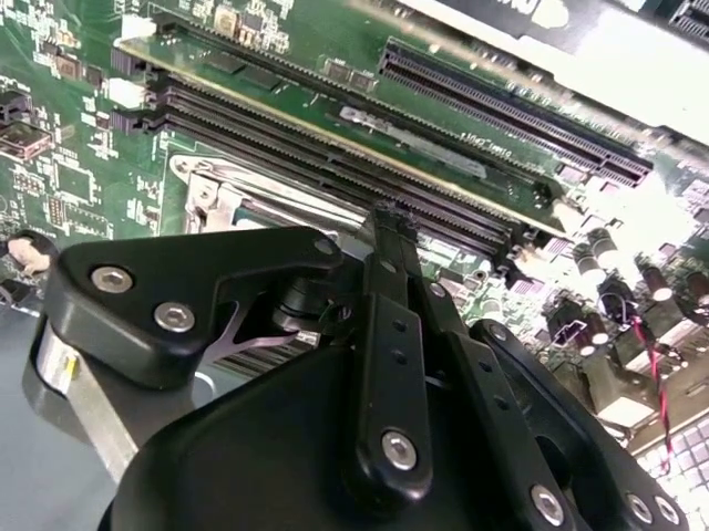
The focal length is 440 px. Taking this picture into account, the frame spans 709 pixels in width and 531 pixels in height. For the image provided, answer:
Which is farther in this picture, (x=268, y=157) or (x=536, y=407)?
(x=268, y=157)

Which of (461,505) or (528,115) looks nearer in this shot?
(461,505)

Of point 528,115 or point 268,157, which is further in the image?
point 268,157

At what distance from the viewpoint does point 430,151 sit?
5.22 inches

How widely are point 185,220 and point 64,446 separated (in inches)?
4.64

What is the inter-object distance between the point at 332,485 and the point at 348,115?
0.101 metres

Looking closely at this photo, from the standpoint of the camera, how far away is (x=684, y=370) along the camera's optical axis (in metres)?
0.168

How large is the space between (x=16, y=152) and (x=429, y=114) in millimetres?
154

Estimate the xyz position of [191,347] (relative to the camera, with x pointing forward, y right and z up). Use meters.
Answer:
(0.069, -0.025, -0.013)

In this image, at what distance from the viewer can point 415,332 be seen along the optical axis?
0.092m

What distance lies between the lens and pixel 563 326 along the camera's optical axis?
0.569 ft

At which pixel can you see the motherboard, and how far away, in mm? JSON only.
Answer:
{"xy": [67, 145], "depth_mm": 174}

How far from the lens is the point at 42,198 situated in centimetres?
19.3

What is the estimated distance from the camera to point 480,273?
0.587 feet

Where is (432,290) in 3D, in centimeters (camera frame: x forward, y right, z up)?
(12.2, 2.2, -0.8)

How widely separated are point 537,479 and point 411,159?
0.282 ft

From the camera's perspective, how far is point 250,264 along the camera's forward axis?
9.3 centimetres

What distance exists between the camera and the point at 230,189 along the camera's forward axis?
0.168m
